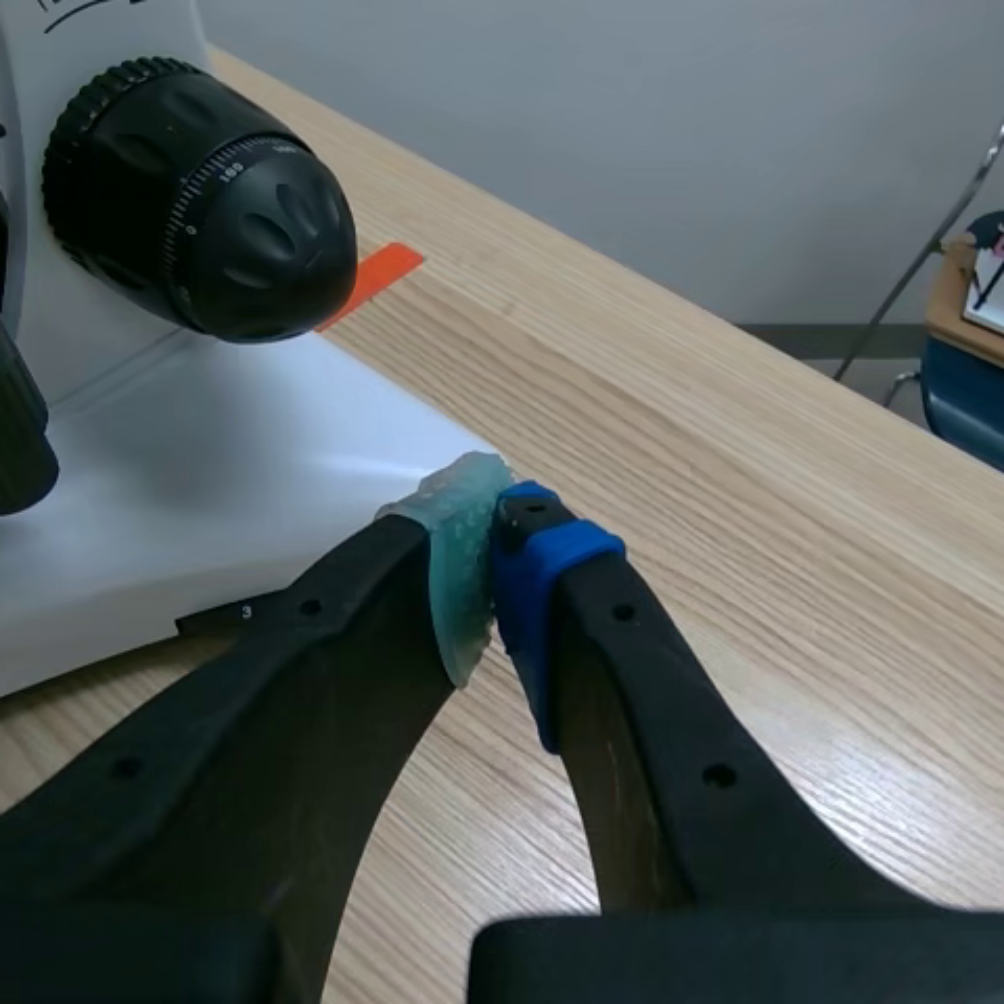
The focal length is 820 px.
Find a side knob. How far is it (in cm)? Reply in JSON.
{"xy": [201, 199], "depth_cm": 17.0}
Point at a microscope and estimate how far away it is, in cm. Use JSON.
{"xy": [201, 450], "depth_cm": 23.4}
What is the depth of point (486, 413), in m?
0.341
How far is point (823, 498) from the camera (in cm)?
33.8
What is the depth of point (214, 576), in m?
0.233
